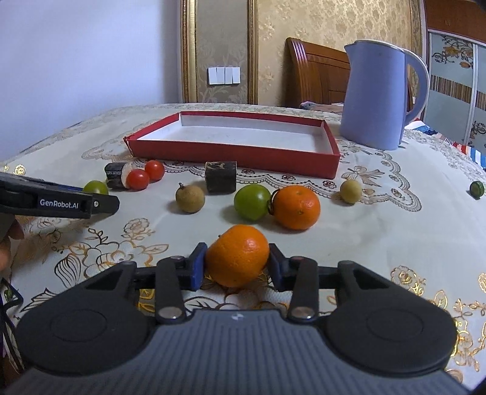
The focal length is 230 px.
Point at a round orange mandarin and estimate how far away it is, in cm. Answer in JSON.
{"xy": [238, 255], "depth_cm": 11.5}
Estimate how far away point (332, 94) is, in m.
1.32
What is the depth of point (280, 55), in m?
1.18
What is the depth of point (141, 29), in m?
0.84
